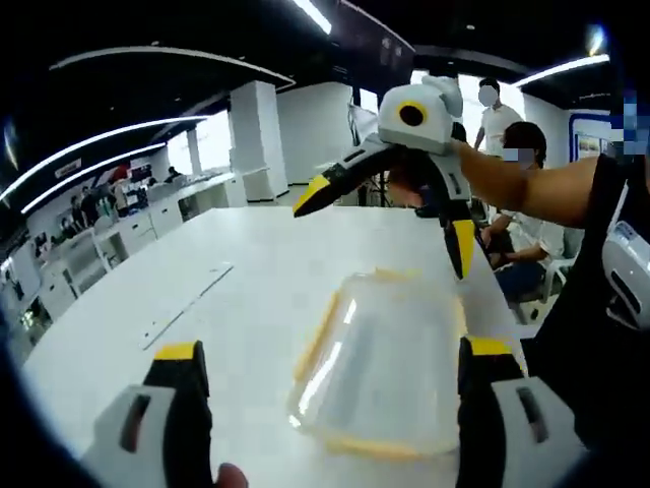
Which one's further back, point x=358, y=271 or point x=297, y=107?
point x=297, y=107

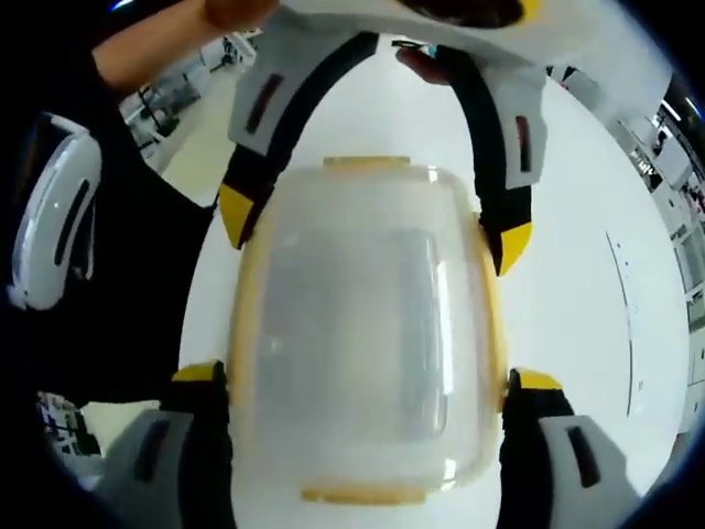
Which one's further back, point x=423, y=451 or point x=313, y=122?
point x=313, y=122

